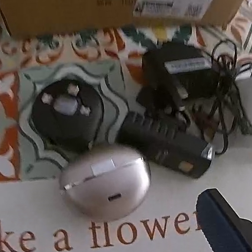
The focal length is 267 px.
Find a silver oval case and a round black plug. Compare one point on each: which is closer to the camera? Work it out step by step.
Silver oval case: at (105, 185), depth ≈ 16.6 cm
Round black plug: at (67, 114), depth ≈ 18.9 cm
Depths: 16.6 < 18.9
Answer: silver oval case
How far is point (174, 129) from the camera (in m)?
0.183
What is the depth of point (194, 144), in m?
0.177
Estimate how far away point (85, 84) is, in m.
0.203
